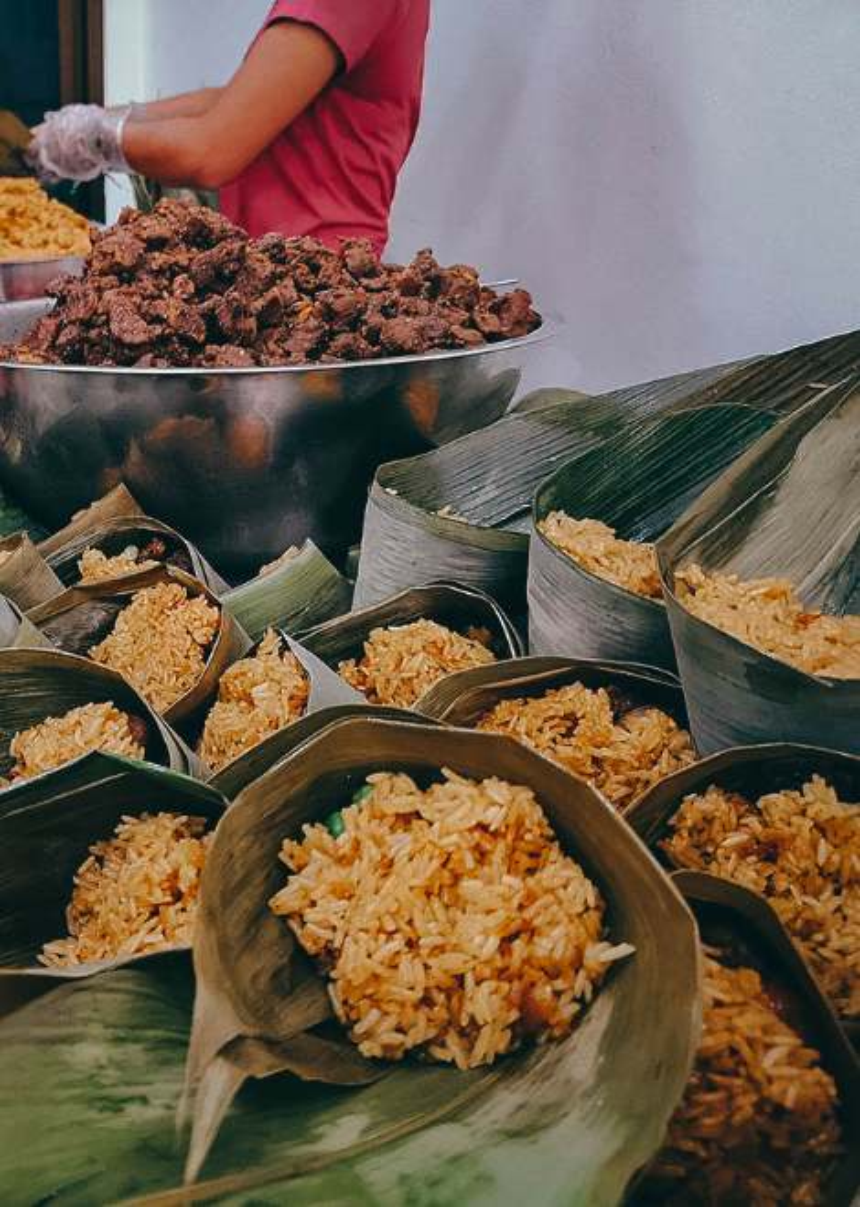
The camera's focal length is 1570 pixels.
1. I'm wondering whether the white plastic glove located at (79,143) is less wide than 0.05 meters. (Y/N)
N
2. Guess how far the white plastic glove located at (79,143) is from the lens. Answer in a sentence.
The white plastic glove located at (79,143) lies at roughly 2.25 meters from the camera.
